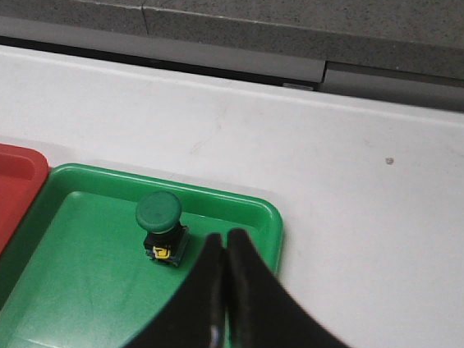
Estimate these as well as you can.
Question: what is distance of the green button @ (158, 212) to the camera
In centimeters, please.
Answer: 33.4

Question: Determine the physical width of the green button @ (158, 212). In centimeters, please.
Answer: 3.8

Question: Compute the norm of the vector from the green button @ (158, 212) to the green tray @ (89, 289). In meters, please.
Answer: 0.111

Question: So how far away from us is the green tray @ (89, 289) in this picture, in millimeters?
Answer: 375

